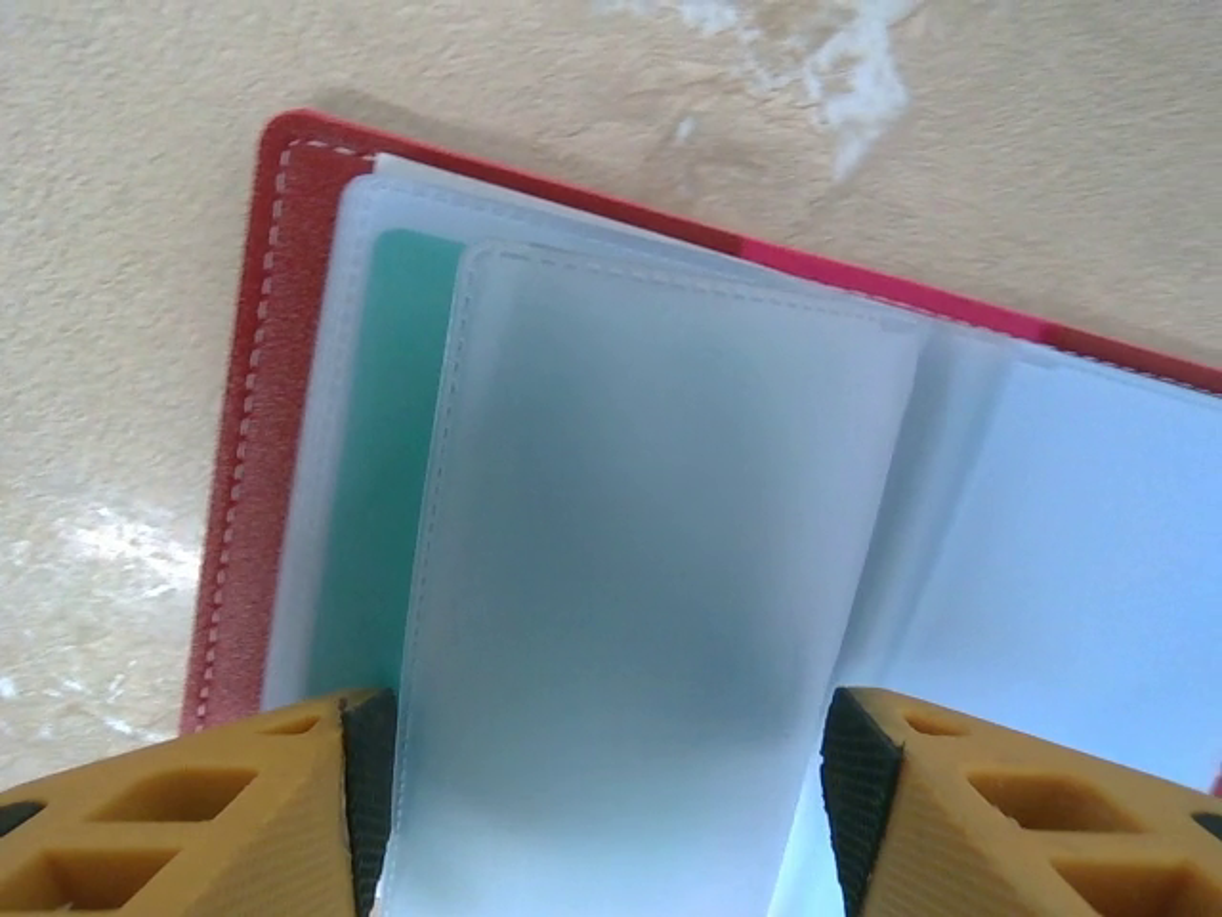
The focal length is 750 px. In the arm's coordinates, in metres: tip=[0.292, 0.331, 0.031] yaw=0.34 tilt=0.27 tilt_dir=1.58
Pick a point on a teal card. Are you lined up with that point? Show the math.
Teal card: at (375, 461)
Spot straight below the gripper: (608, 700)
Error right in the picture ≈ -0.029 m
Error up in the picture ≈ 0.032 m
Picture right, in the arm's axes = (cos(yaw), sin(yaw)) = (cos(0.34), sin(0.34)) = (0.943, 0.333)
Picture up, in the arm's axes = (-sin(yaw), cos(yaw)) = (-0.333, 0.943)
Move = error right × picture right + error up × picture up = -0.029 × (0.943, 0.333) + 0.032 × (-0.333, 0.943) = (-0.038, 0.021) m
New position = tip + move = (0.292, 0.331) + (-0.038, 0.021) = (0.254, 0.352) m
Length of the move = √((-0.038)² + 0.021²) = 0.043 m
Lined up (within 0.02 m)? 0.043 ≥ 0.02, so no
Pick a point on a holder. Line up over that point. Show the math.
Holder: at (239, 440)
Spot straight below the gripper: (608, 700)
Error right in the picture ≈ -0.048 m
Error up in the picture ≈ 0.034 m
Picture right, in the arm's axes = (cos(yaw), sin(yaw)) = (cos(0.34), sin(0.34)) = (0.943, 0.333)
Picture up, in the arm's axes = (-sin(yaw), cos(yaw)) = (-0.333, 0.943)
Move = error right × picture right + error up × picture up = -0.048 × (0.943, 0.333) + 0.034 × (-0.333, 0.943) = (-0.057, 0.016) m
New position = tip + move = (0.292, 0.331) + (-0.057, 0.016) = (0.235, 0.347) m
Length of the move = √((-0.057)² + 0.016²) = 0.059 m
Already lined up (within 0.02 m)? 0.059 ≥ 0.02, so no
